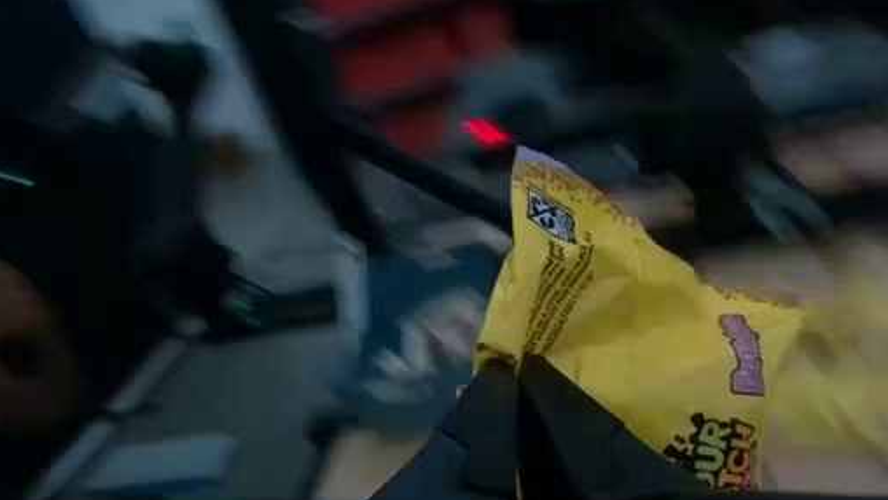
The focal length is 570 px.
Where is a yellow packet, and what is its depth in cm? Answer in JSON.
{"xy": [670, 347], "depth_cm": 11.9}
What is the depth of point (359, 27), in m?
2.450
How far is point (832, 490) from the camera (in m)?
0.329
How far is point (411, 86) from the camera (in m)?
2.550
